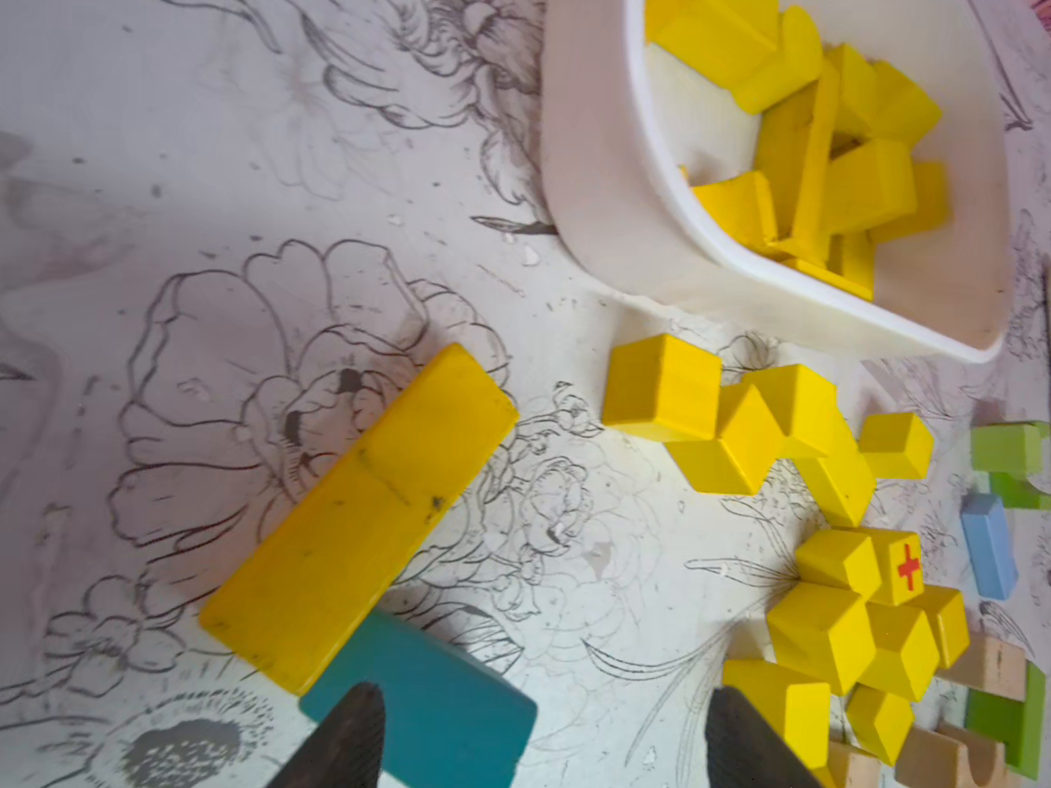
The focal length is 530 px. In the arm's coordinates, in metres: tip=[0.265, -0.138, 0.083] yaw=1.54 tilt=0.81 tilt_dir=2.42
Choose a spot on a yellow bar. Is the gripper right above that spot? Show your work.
Yellow bar: at (359, 509)
Going straight down, the gripper lands at: (430, 639)
Error right in the picture ≈ -0.020 m
Error up in the picture ≈ 0.033 m
Picture right, in the arm's axes = (cos(yaw), sin(yaw)) = (cos(1.54), sin(1.54)) = (0.031, 1.000)
Picture up, in the arm's axes = (-sin(yaw), cos(yaw)) = (-1.000, 0.031)
Move = error right × picture right + error up × picture up = -0.020 × (0.031, 1.000) + 0.033 × (-1.000, 0.031) = (-0.034, -0.019) m
Goal = tip + move = (0.265, -0.138) + (-0.034, -0.019) = (0.231, -0.157) m
Length of the move = √((-0.034)² + (-0.019)²) = 0.039 m
Lined up (within 0.02 m)? 0.039 ≥ 0.02, so no
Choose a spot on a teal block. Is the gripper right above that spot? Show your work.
Teal block: at (423, 730)
Going straight down, the gripper lands at: (430, 639)
Error right in the picture ≈ -0.004 m
Error up in the picture ≈ -0.018 m
Picture right, in the arm's axes = (cos(yaw), sin(yaw)) = (cos(1.54), sin(1.54)) = (0.031, 1.000)
Picture up, in the arm's axes = (-sin(yaw), cos(yaw)) = (-1.000, 0.031)
Move = error right × picture right + error up × picture up = -0.004 × (0.031, 1.000) + (-0.018) × (-1.000, 0.031) = (0.018, -0.005) m
Goal = tip + move = (0.265, -0.138) + (0.018, -0.005) = (0.283, -0.143) m
Length of the move = √(0.018² + (-0.005)²) = 0.019 m
Lined up (within 0.02 m)? 0.019 < 0.02, so yes
